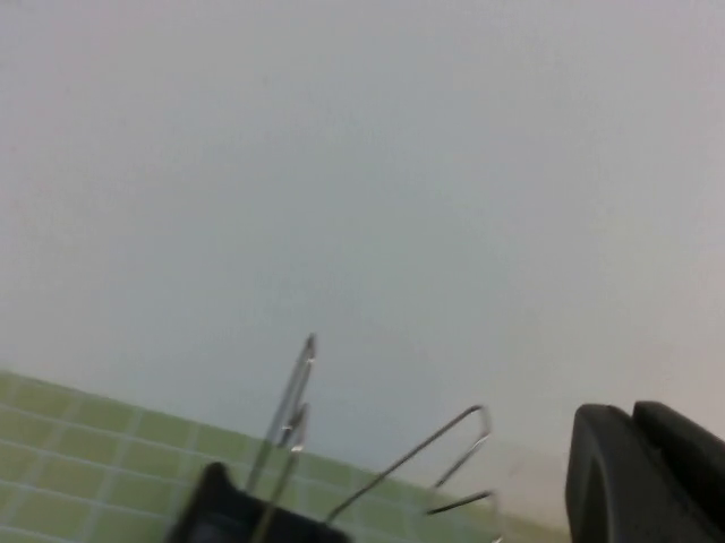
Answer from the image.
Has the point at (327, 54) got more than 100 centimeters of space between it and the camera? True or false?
False
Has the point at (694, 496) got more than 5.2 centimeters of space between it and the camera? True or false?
True
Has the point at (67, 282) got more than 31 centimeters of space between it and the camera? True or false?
True
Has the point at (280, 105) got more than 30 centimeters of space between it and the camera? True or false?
True
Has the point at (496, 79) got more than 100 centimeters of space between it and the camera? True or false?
False
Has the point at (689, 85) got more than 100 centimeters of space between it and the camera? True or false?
False
